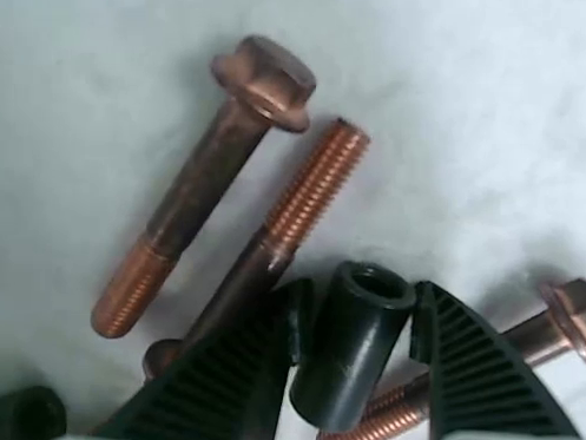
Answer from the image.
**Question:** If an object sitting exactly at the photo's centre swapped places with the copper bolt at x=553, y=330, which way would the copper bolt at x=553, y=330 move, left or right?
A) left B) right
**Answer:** A

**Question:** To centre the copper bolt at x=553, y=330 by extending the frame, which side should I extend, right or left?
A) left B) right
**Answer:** B

